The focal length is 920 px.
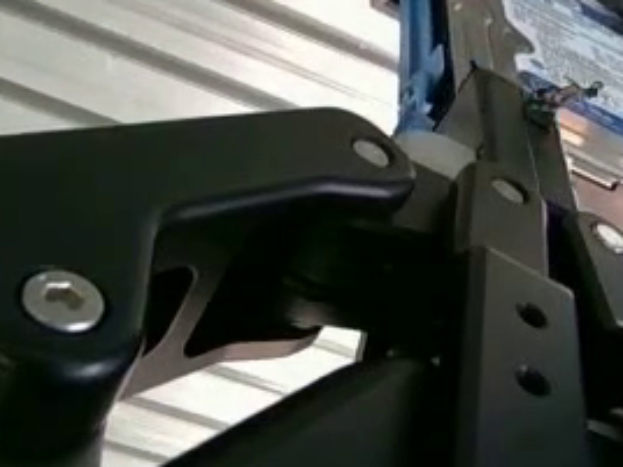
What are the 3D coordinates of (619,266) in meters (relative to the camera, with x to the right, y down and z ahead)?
(0.041, 0.004, 0.119)

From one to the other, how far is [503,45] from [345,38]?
127 mm

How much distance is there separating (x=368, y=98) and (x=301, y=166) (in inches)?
11.44

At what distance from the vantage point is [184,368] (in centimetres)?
10.7

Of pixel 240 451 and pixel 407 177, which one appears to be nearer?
pixel 240 451

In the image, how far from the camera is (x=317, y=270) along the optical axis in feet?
0.368

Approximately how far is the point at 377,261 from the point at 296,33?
0.906ft

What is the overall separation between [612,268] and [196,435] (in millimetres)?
427

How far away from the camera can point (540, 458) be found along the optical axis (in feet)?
0.245

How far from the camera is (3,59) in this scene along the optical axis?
393 millimetres

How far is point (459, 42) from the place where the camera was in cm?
24.3

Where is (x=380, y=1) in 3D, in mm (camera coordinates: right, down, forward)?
(24, -81, 316)

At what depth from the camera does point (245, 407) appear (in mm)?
504

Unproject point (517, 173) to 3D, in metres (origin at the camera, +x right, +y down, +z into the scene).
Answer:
(0.030, -0.009, 0.132)

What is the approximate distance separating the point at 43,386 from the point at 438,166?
7.4 cm

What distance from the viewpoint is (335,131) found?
0.116m

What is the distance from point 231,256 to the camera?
10.3 cm

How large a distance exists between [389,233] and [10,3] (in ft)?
1.012

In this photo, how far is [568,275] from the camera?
0.118 metres
